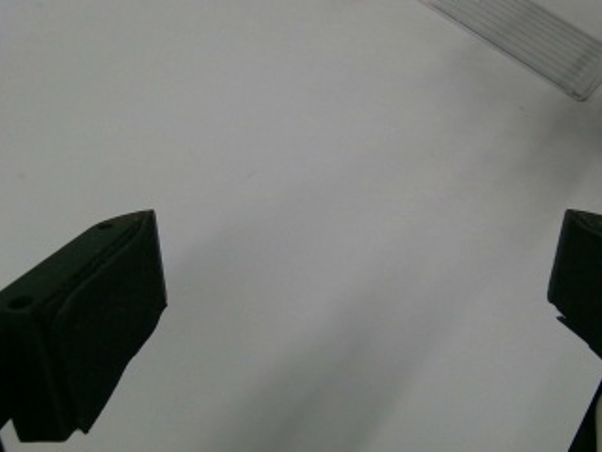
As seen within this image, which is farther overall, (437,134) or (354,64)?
(354,64)

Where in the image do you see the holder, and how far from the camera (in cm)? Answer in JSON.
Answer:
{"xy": [542, 38], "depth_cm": 33.2}

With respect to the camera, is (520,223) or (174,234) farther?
(520,223)

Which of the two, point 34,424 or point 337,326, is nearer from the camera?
point 34,424

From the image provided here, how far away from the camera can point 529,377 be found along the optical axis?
0.604 ft

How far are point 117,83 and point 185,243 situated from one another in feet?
0.384

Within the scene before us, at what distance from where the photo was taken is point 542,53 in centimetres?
32.0

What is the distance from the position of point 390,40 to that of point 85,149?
0.731 ft

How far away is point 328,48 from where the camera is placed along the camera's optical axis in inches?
11.42

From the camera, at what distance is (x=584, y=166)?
0.860 feet

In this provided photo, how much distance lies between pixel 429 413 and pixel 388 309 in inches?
1.89

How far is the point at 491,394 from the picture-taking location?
0.179m

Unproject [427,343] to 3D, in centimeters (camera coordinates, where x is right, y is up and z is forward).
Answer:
(6.0, -5.5, 18.8)

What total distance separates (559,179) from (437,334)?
0.145 metres

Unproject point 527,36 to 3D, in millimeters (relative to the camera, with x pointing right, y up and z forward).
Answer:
(192, 160, 330)

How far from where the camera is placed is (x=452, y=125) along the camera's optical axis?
265mm

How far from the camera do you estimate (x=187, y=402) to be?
165 mm

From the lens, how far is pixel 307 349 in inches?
7.11
